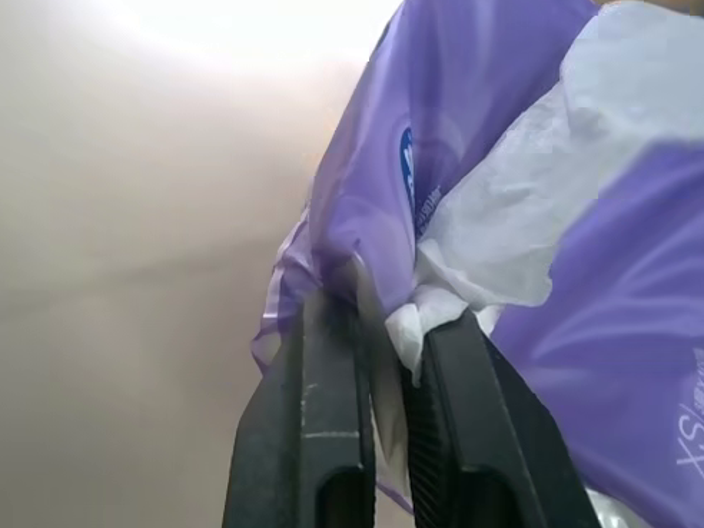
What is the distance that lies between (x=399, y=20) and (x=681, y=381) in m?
0.093

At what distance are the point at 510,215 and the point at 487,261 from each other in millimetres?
11

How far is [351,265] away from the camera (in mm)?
76

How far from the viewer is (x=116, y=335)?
0.593 feet

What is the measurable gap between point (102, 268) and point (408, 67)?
0.462ft

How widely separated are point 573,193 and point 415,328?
0.052 m

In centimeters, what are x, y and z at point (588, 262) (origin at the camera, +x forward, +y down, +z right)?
(12.6, 0.0, 5.2)

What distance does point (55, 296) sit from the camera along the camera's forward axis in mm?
183

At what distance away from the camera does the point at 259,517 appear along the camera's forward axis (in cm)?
5.8

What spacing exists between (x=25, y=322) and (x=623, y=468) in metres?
0.168

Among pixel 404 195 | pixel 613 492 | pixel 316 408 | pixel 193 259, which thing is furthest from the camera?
pixel 193 259

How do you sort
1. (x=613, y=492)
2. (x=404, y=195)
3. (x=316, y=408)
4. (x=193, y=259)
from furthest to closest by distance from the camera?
1. (x=193, y=259)
2. (x=613, y=492)
3. (x=404, y=195)
4. (x=316, y=408)

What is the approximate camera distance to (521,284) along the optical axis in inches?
3.86

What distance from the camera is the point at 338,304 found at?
7.8 centimetres

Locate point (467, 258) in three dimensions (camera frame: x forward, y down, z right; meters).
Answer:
(0.101, -0.001, 0.020)

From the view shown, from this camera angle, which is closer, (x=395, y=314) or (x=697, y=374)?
(x=395, y=314)

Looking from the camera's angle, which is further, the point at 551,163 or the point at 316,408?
the point at 551,163

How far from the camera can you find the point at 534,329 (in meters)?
0.124

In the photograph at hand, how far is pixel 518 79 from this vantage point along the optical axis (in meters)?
0.128

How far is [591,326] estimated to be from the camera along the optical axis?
4.88 inches

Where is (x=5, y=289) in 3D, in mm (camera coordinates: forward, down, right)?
(177, 8, -113)
